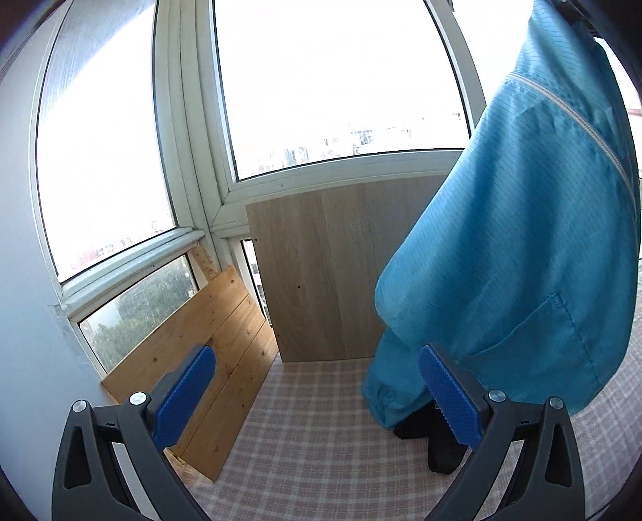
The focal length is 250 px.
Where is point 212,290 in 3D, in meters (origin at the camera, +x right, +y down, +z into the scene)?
(-0.226, 0.043, 0.501)

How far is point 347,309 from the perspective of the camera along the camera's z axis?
0.558 meters

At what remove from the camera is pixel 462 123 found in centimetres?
43.5

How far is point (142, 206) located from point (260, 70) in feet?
1.452

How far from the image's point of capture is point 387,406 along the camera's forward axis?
354 mm

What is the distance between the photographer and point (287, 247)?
20.93 inches

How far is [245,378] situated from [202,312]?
0.174m

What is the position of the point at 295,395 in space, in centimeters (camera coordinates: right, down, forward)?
(-4.7, 27.1, 48.7)

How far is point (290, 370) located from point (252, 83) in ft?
2.398

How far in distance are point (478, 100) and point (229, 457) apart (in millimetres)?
937

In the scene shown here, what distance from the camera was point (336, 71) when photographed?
1.457 ft

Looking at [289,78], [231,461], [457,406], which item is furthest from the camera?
[289,78]

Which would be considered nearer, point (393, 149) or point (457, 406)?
point (457, 406)

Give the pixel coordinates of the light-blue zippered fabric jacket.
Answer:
[522, 241]

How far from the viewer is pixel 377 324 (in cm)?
55.8

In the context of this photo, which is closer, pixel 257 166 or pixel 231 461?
pixel 231 461

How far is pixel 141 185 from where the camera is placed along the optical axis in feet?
1.420

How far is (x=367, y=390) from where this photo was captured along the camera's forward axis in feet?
1.351
